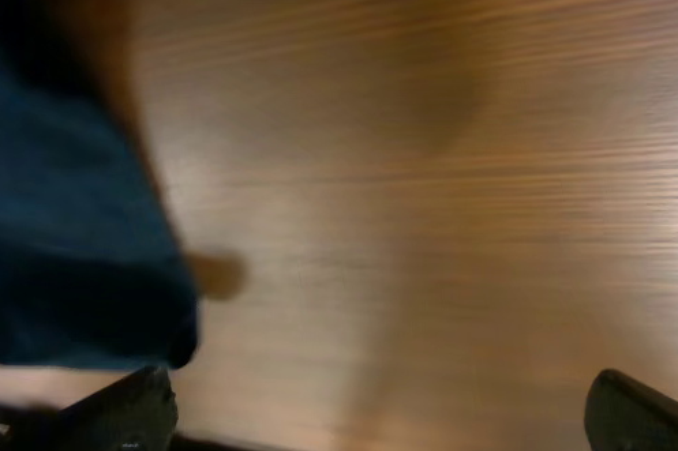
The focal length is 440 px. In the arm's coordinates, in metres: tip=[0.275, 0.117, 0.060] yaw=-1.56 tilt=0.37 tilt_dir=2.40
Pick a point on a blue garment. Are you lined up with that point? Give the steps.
Blue garment: at (74, 294)
Where the gripper would land: (437, 196)
Gap right in the image ≈ -0.195 m
Gap up in the image ≈ -0.100 m
Image right, in the arm's axes = (cos(yaw), sin(yaw)) = (cos(-1.56), sin(-1.56)) = (0.011, -1.000)
Image up, in the arm's axes = (-sin(yaw), cos(yaw)) = (1.000, 0.011)
Move = gap right × image right + gap up × image up = -0.195 × (0.011, -1.000) + (-0.100) × (1.000, 0.011) = (-0.102, 0.194) m
Target = tip + move = (0.275, 0.117) + (-0.102, 0.194) = (0.173, 0.311) m
Distance to move = √((-0.102)² + 0.194²) = 0.219 m
Lined up (within 0.02 m)? 0.219 ≥ 0.02, so no
